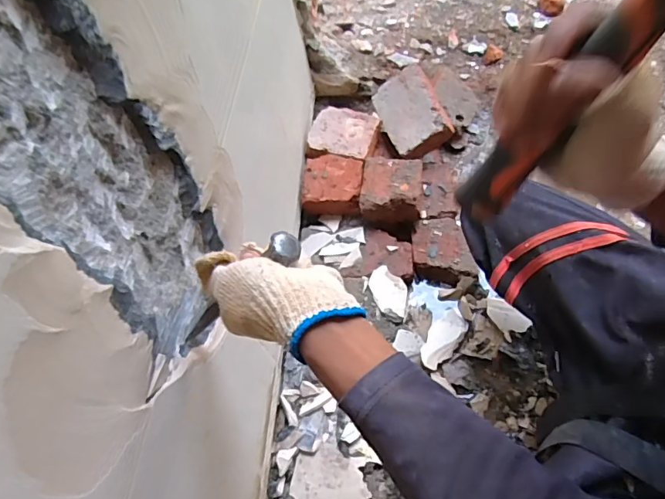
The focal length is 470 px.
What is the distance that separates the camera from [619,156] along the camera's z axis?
247mm

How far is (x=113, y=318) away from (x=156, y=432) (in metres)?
0.103

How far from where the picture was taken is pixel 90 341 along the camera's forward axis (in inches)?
12.57

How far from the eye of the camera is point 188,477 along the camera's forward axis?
44.4cm

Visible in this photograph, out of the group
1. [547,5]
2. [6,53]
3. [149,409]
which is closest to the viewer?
[6,53]

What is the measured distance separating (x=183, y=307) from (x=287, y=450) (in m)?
0.321

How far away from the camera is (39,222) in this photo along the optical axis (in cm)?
30.3

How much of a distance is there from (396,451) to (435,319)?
48.2 centimetres

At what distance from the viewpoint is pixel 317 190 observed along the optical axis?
2.672 ft

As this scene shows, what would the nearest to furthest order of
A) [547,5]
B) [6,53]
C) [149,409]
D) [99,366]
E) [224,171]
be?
[6,53], [99,366], [149,409], [224,171], [547,5]

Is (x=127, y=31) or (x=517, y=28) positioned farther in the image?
(x=517, y=28)

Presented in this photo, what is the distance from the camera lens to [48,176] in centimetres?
30.5

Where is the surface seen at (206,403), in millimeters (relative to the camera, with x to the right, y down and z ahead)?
(-116, 146, 476)

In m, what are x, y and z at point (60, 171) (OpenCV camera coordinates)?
(-0.166, -0.049, 0.315)

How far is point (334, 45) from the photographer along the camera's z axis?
3.169 feet

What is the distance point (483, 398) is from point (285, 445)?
290 mm

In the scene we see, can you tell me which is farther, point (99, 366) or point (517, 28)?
point (517, 28)

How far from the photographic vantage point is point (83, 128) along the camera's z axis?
0.338m

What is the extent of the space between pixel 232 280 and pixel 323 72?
0.720 metres

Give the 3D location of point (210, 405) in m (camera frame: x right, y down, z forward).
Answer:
(-0.115, 0.152, 0.486)

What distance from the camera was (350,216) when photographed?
2.734 ft

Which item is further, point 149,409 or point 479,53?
point 479,53

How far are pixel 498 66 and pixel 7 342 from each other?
1.000 meters
